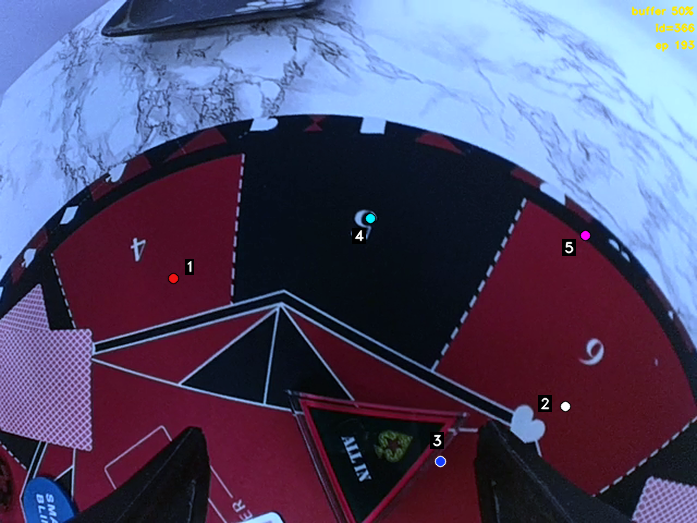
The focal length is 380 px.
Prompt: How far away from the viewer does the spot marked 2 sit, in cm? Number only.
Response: 12.6

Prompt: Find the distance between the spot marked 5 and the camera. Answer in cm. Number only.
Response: 14.9

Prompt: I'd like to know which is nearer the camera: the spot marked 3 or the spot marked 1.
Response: spot marked 3

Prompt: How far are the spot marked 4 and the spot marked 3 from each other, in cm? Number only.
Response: 10.6

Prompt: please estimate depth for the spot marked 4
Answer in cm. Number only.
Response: 16.4

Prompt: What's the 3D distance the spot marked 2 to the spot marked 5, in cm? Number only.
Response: 7.8

